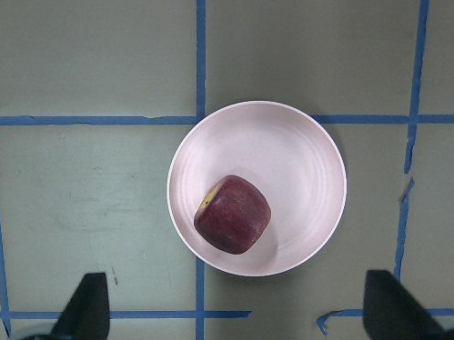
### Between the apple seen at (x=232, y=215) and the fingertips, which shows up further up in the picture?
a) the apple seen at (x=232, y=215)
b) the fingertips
a)

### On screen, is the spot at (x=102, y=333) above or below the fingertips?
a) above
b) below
b)

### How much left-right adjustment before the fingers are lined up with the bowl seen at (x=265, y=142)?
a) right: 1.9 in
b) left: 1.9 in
a)

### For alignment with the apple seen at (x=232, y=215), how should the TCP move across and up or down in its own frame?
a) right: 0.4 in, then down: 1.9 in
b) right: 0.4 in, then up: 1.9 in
a)

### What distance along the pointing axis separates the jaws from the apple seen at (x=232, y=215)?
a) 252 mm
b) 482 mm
a)

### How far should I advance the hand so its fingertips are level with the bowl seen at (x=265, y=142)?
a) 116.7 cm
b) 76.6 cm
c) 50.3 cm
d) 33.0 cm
d)

